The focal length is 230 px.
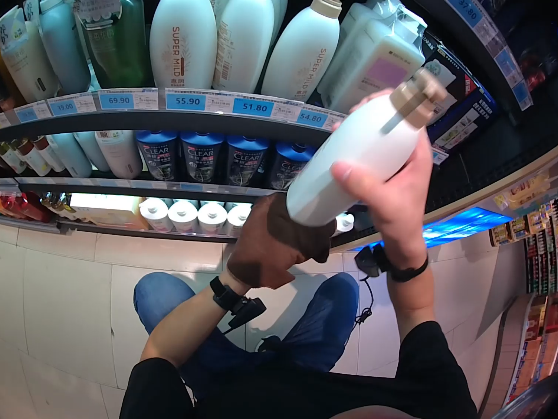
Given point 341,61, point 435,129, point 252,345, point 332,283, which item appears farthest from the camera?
point 252,345

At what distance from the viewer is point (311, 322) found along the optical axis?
2.154 feet

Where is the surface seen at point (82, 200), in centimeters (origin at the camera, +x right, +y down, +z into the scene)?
(-58.5, -2.9, 49.1)

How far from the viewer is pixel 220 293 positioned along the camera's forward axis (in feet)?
1.157

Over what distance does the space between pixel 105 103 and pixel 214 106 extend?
16.6 centimetres

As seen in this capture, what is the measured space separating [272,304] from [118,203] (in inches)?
28.26

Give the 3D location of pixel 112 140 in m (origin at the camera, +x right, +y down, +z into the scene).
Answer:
(-0.327, -0.140, 0.348)

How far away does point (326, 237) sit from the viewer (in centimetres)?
41.2

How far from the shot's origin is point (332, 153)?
7.67 inches

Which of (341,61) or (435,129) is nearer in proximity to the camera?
(341,61)

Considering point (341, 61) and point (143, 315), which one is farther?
point (143, 315)

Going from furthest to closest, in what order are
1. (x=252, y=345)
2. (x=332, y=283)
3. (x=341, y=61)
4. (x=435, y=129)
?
(x=252, y=345) → (x=332, y=283) → (x=435, y=129) → (x=341, y=61)

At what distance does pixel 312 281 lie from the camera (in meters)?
1.027

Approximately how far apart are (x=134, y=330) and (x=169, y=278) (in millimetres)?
586

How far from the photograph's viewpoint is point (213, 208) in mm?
661

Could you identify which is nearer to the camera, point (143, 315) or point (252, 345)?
point (143, 315)

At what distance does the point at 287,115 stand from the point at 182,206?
46.1 centimetres

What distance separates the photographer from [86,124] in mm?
275

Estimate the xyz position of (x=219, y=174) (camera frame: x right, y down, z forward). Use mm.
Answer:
(-140, -82, 522)

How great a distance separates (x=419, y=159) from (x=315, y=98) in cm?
26.7

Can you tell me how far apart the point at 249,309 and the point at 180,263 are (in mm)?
619

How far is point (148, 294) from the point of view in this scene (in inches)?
14.37

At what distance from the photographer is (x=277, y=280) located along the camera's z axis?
403 mm
